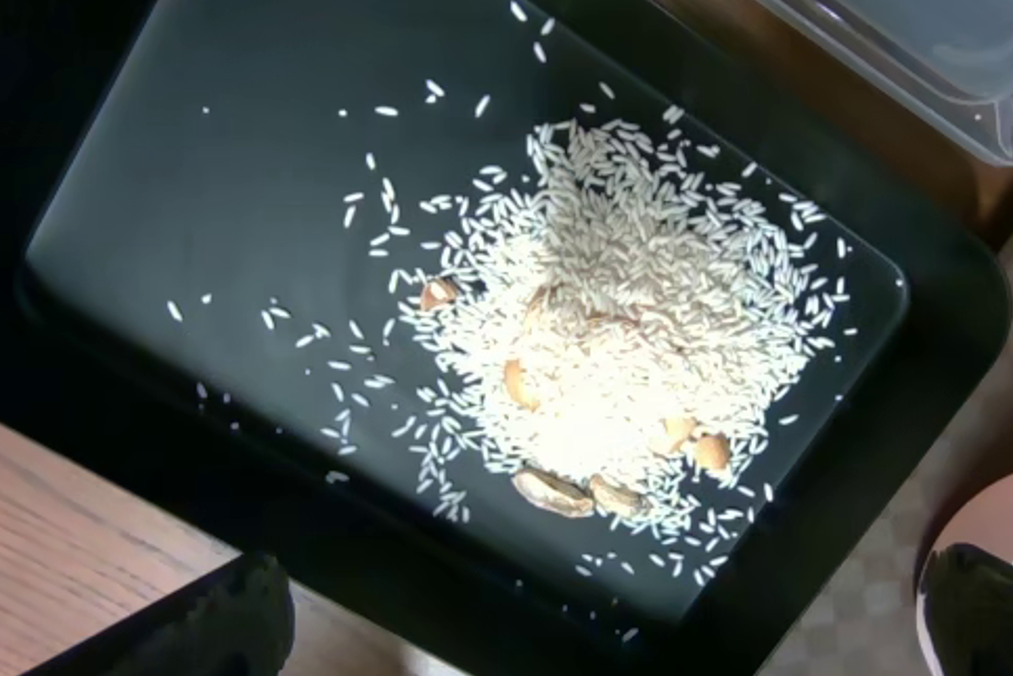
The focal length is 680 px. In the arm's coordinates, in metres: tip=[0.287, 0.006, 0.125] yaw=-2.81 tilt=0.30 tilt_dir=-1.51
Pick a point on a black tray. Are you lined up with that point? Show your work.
Black tray: at (178, 137)
Spot straight below the gripper: (569, 381)
Error right in the picture ≈ -0.118 m
Error up in the picture ≈ 0.076 m
Picture right, in the arm's axes = (cos(yaw), sin(yaw)) = (cos(-2.81), sin(-2.81)) = (-0.946, -0.326)
Picture up, in the arm's axes = (-sin(yaw), cos(yaw)) = (0.326, -0.946)
Move = error right × picture right + error up × picture up = -0.118 × (-0.946, -0.326) + 0.076 × (0.326, -0.946) = (0.136, -0.033) m
New position = tip + move = (0.287, 0.006) + (0.136, -0.033) = (0.423, -0.027) m
Distance to move = √(0.136² + (-0.033)²) = 0.140 m
Lined up (within 0.02 m)? 0.140 ≥ 0.02, so no
